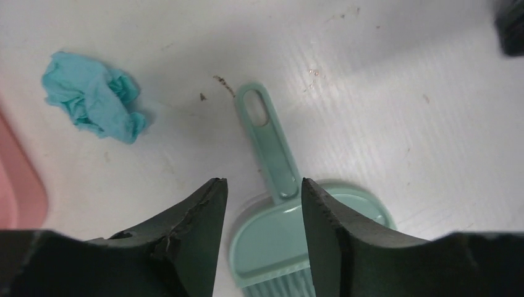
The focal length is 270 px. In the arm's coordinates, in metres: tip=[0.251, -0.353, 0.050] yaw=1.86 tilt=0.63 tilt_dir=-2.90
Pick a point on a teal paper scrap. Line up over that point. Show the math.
Teal paper scrap: pixel (92, 96)
Spot straight below the gripper: (265, 172)
Offset right in the image ≈ -0.099 m
Offset up in the image ≈ 0.050 m
Image right, in the arm's axes = (cos(yaw), sin(yaw)) = (cos(1.86), sin(1.86)) = (-0.285, 0.958)
Image up, in the arm's axes = (-sin(yaw), cos(yaw)) = (-0.958, -0.285)
Move = offset right × image right + offset up × image up = -0.099 × (-0.285, 0.958) + 0.050 × (-0.958, -0.285) = (-0.020, -0.109) m
Goal = tip + move = (0.251, -0.353) + (-0.020, -0.109) = (0.231, -0.462) m
Length of the move = √((-0.020)² + (-0.109)²) = 0.111 m
Lined up before moving (within 0.02 m)? 0.111 ≥ 0.02, so no
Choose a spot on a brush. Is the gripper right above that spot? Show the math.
Brush: pixel (272, 241)
Spot straight below the gripper: (265, 172)
Offset right in the image ≈ 0.005 m
Offset up in the image ≈ -0.051 m
Image right, in the arm's axes = (cos(yaw), sin(yaw)) = (cos(1.86), sin(1.86)) = (-0.285, 0.958)
Image up, in the arm's axes = (-sin(yaw), cos(yaw)) = (-0.958, -0.285)
Move = offset right × image right + offset up × image up = 0.005 × (-0.285, 0.958) + (-0.051) × (-0.958, -0.285) = (0.047, 0.019) m
Goal = tip + move = (0.251, -0.353) + (0.047, 0.019) = (0.298, -0.334) m
Length of the move = √(0.047² + 0.019²) = 0.051 m
Lined up (within 0.02 m)? 0.051 ≥ 0.02, so no
